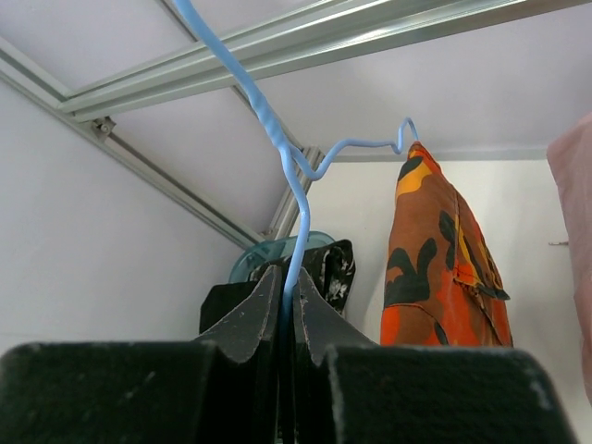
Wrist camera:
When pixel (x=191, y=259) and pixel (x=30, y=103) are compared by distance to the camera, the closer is pixel (x=30, y=103).
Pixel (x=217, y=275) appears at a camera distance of 74.8 cm.
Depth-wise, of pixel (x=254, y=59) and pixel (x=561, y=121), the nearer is pixel (x=254, y=59).
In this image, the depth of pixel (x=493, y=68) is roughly 53.5 cm.
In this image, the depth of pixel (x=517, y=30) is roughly 47.3 cm.
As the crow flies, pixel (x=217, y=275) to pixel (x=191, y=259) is 7.7 cm.
